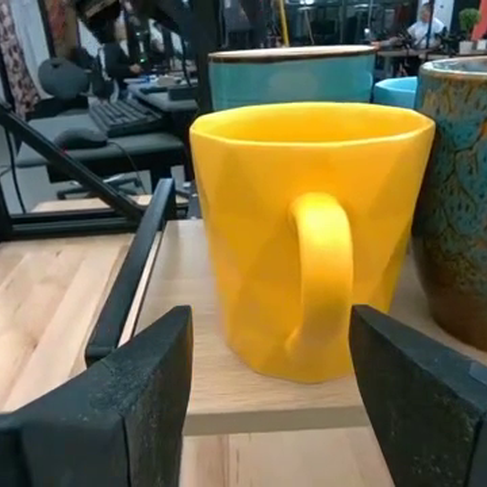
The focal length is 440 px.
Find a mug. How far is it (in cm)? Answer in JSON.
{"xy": [309, 168], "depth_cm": 13.2}
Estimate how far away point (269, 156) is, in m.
0.133
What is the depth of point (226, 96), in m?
0.235
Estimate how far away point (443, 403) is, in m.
0.068
